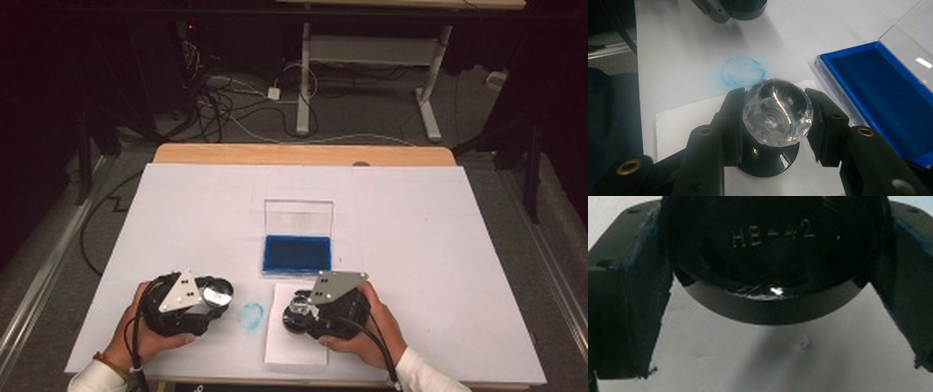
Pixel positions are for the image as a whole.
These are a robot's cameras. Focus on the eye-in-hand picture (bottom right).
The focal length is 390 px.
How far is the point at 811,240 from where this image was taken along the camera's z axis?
0.088 metres

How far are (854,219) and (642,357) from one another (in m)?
0.055

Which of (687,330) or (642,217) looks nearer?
(642,217)

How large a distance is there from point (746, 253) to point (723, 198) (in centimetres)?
1.6

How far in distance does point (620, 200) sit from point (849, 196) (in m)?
0.117

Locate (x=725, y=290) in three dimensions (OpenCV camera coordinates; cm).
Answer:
(-0.7, -0.1, 7.5)

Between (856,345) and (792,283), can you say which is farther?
(856,345)

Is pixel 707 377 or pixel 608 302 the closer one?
pixel 608 302

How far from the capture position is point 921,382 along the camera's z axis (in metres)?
0.124

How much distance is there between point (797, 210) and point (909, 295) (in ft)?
0.104

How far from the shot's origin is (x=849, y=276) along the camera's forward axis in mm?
76

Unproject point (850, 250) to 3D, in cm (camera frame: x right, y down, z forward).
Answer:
(2.0, -1.0, 8.6)

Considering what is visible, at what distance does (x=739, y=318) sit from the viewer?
0.261ft

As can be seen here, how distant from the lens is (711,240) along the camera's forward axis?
3.50 inches

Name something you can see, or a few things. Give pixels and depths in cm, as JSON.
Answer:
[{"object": "cap", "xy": [778, 228], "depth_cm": 8.9}]

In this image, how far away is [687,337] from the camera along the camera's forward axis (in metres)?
0.141

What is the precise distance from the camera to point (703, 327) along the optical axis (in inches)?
5.58

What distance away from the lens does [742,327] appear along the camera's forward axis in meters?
0.139
